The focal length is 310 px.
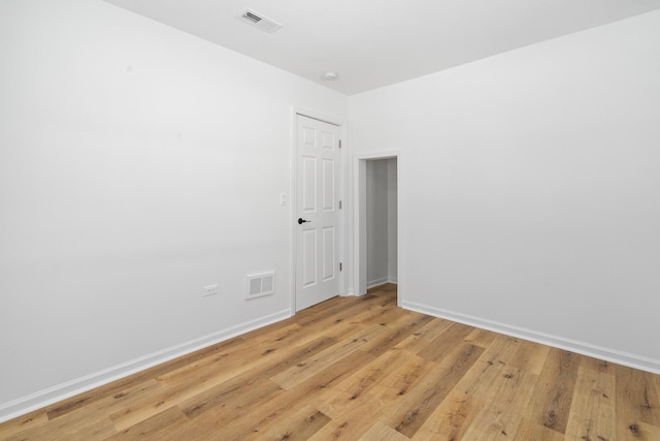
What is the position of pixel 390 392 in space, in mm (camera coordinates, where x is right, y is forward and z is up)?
(409, 2074, -1168)

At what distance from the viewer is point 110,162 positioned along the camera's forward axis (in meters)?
2.26

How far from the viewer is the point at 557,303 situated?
108 inches

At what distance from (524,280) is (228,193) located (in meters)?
2.95

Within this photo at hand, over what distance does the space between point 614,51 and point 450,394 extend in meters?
2.97

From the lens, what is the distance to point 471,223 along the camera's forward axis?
3.23 m

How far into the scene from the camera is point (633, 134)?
7.91 feet

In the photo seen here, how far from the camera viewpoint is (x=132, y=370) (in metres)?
2.35

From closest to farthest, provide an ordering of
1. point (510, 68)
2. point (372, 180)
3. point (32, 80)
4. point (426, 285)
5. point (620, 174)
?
point (32, 80) < point (620, 174) < point (510, 68) < point (426, 285) < point (372, 180)

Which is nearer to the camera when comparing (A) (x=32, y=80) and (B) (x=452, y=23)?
(A) (x=32, y=80)

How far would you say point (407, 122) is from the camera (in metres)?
3.67

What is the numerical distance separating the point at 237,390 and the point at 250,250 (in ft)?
4.41

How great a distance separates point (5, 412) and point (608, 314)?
432cm

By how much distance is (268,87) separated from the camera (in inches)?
128

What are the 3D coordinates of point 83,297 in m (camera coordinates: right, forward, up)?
(-1.73, 2.15, -0.54)

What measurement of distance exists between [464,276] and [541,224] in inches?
35.1

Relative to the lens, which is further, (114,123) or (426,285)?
(426,285)

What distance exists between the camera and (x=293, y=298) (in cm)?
352

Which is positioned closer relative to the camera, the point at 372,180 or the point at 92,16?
the point at 92,16

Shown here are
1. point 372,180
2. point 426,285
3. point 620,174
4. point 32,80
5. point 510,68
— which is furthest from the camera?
point 372,180

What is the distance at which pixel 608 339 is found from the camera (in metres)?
2.51

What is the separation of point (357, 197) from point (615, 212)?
2.58 metres

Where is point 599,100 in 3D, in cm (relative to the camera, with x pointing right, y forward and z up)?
(224, 254, 99)
